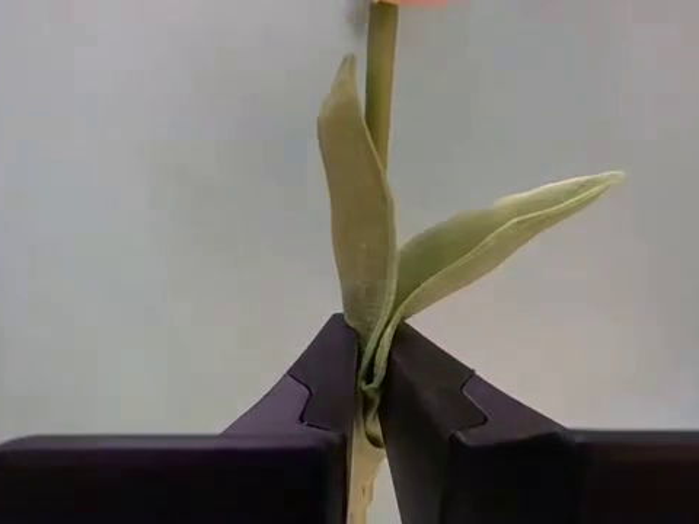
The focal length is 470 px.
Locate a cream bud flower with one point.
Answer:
(377, 189)

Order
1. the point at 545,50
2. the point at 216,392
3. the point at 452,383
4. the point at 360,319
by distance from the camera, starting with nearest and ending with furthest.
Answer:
the point at 452,383 < the point at 360,319 < the point at 545,50 < the point at 216,392

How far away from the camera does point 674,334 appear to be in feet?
0.574

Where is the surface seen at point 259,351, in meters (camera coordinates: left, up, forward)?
(0.036, -0.036, 0.188)

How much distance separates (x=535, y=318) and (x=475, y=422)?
0.412 ft

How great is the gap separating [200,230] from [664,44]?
160 millimetres

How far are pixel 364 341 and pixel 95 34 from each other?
0.133 metres

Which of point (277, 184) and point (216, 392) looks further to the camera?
point (216, 392)

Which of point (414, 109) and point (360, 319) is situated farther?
point (414, 109)

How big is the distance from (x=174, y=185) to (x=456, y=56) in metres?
0.104

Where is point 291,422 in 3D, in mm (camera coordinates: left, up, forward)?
(7, -20, 60)

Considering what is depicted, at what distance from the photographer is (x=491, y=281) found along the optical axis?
172 millimetres

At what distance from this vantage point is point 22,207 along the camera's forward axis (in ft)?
0.562

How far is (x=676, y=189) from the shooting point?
0.157m

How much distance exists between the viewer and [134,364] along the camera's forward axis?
7.62 inches

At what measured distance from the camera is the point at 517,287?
17.2 cm

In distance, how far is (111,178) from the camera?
16.6 cm

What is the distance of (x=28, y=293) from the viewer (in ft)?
0.606
